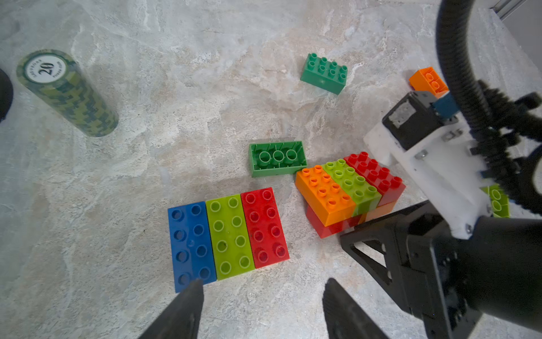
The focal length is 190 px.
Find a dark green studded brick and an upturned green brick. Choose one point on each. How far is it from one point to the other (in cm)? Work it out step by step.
Dark green studded brick: at (324, 73), depth ≈ 26.9 cm
Upturned green brick: at (277, 158), depth ≈ 22.1 cm
Offset in the image plane ≈ 13.8 cm
Depth offset = 26.9 - 22.1 = 4.8 cm
Total distance = sqrt(offset in the image plane^2 + depth offset^2) = sqrt(13.8^2 + 4.8^2) = 14.6 cm
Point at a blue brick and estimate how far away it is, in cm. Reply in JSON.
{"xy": [190, 243], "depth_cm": 15.2}
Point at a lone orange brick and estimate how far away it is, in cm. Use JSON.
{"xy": [428, 80], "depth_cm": 29.7}
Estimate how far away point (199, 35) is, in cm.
27.6
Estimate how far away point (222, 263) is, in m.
0.149
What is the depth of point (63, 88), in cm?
15.2
